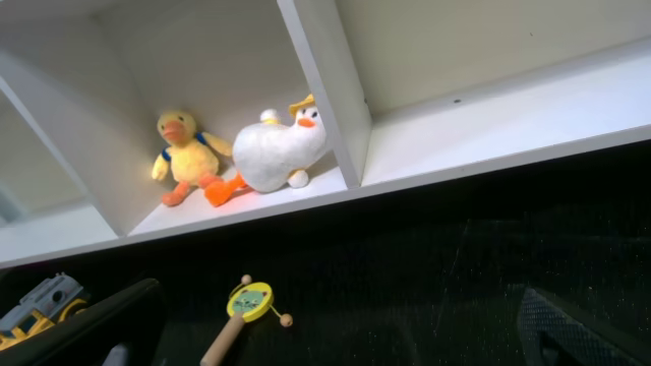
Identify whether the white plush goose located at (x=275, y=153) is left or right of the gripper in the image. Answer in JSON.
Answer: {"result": "left"}
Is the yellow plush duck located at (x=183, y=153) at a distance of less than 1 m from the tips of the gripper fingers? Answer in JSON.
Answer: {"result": true}
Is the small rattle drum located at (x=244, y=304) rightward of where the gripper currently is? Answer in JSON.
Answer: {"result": false}
